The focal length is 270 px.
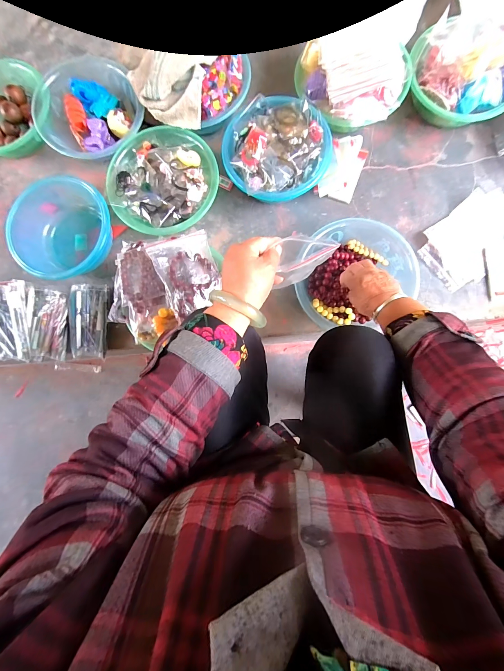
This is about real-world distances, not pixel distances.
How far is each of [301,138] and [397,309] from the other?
405mm

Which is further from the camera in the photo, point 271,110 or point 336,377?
point 271,110

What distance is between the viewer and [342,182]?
586 millimetres

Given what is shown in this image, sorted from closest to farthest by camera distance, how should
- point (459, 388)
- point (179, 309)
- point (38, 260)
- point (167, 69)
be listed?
point (459, 388) → point (179, 309) → point (167, 69) → point (38, 260)

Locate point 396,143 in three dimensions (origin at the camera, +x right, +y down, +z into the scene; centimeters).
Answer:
(34.3, -45.7, 64.4)

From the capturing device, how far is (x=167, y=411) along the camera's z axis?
27.1cm

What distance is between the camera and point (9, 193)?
0.664 meters

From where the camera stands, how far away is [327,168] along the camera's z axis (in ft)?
1.859

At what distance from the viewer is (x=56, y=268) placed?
622 mm

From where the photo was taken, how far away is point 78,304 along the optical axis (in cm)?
59.3

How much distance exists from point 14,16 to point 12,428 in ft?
3.783

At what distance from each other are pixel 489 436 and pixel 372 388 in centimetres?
12.4

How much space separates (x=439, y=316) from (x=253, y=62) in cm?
74.0

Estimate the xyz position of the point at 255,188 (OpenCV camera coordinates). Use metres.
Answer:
(0.007, -0.298, 0.550)

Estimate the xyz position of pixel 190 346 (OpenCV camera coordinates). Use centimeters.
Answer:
(-6.4, 1.1, 28.3)

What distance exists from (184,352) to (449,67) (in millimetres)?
793

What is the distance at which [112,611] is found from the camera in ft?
0.474

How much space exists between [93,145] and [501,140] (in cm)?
93.4

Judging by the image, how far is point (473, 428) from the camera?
25.9 centimetres

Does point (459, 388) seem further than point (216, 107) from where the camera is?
No

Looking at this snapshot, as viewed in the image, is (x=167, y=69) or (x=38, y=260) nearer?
(x=167, y=69)

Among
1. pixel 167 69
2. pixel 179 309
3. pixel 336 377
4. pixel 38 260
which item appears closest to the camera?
pixel 336 377

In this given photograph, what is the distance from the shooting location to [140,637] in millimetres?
143
